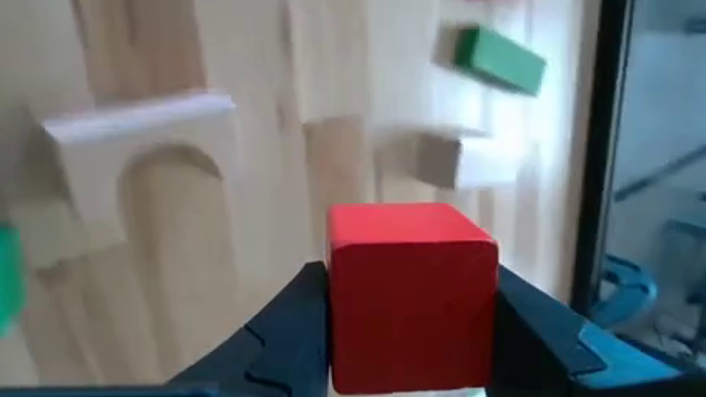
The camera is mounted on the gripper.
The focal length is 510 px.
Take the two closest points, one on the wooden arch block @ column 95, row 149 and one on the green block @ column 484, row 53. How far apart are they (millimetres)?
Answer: 154
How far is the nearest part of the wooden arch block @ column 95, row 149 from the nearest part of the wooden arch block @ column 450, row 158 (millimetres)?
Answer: 131
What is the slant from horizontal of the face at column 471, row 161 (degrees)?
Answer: 2
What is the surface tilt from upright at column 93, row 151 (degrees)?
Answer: 87
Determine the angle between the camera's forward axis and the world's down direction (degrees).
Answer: 42
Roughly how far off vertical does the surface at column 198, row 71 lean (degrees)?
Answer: 90
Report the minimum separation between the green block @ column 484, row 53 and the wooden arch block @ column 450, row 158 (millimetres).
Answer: 32
